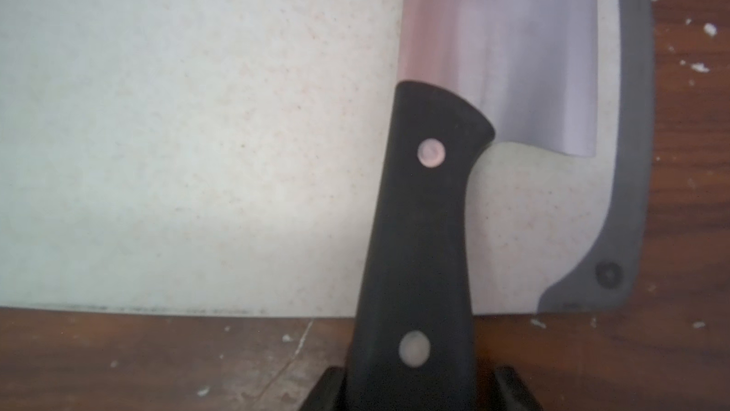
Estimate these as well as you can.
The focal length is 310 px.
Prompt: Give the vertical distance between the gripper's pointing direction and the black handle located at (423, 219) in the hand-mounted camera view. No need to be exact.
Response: A correction of 0.04 metres up.

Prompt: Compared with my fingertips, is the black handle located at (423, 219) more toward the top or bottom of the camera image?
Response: The black handle located at (423, 219) is closer to the top edge than the fingertips.

